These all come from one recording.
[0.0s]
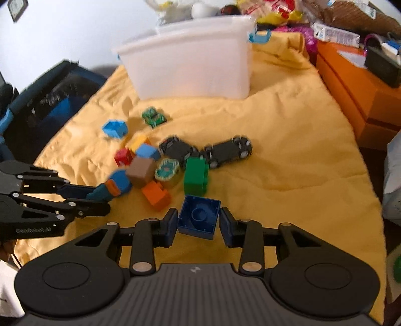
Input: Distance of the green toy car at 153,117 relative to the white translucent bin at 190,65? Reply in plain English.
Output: The white translucent bin at 190,65 and the green toy car at 153,117 are 4.4 in apart.
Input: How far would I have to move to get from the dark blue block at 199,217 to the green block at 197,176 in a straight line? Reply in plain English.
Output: Measured point to point, the dark blue block at 199,217 and the green block at 197,176 are 2.6 in apart.
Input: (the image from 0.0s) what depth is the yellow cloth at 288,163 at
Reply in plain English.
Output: Seen from the camera, the yellow cloth at 288,163 lies at a depth of 8.1 in.
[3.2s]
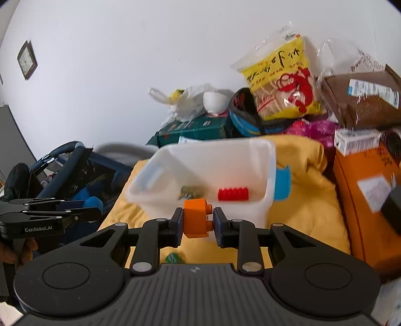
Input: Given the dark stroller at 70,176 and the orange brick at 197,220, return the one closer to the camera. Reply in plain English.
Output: Of the dark stroller at 70,176 and the orange brick at 197,220, nearest the camera position is the orange brick.
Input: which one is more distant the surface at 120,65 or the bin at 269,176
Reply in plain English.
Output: Checking the surface at 120,65 against the bin at 269,176, the farther from the camera turns out to be the surface at 120,65.
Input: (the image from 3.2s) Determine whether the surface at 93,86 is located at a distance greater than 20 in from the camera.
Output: yes
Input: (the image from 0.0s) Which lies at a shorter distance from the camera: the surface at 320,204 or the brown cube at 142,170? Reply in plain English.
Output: Measured from the camera, the closer of the surface at 320,204 and the brown cube at 142,170 is the surface at 320,204.
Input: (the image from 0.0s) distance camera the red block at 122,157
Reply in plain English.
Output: The distance from the camera to the red block at 122,157 is 10.0 in.
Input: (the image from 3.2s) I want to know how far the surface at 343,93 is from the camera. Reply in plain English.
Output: As far as I can tell, the surface at 343,93 is 12.7 in from the camera.
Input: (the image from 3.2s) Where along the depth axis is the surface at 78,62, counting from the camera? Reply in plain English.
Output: The surface at 78,62 appears at a camera distance of 28.4 in.
